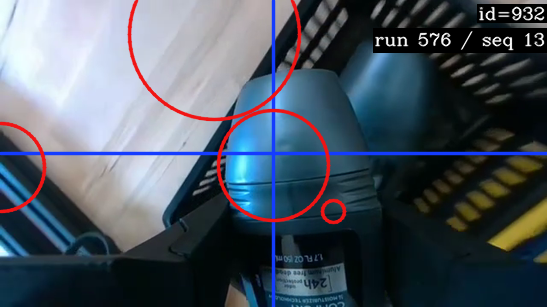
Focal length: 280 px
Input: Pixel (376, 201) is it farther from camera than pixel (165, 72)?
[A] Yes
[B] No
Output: [B] No
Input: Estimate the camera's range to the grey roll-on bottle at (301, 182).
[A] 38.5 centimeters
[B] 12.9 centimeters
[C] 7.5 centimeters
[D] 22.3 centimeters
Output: [C] 7.5 centimeters
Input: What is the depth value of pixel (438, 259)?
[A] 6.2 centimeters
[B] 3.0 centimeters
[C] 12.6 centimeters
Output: [A] 6.2 centimeters
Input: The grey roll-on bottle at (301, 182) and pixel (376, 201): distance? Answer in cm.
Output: 2.3 centimeters
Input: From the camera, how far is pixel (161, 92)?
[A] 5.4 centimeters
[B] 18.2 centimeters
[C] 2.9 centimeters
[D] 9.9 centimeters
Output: [B] 18.2 centimeters
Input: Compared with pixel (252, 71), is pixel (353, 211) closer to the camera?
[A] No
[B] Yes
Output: [B] Yes
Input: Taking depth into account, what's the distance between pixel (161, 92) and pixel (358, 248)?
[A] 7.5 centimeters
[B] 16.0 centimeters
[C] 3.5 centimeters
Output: [B] 16.0 centimeters
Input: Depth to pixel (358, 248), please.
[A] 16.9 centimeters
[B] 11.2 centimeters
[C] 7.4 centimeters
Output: [C] 7.4 centimeters
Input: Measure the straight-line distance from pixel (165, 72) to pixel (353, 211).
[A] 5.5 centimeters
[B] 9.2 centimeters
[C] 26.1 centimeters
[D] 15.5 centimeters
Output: [D] 15.5 centimeters
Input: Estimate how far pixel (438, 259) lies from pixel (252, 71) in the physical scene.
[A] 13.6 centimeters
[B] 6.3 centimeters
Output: [A] 13.6 centimeters
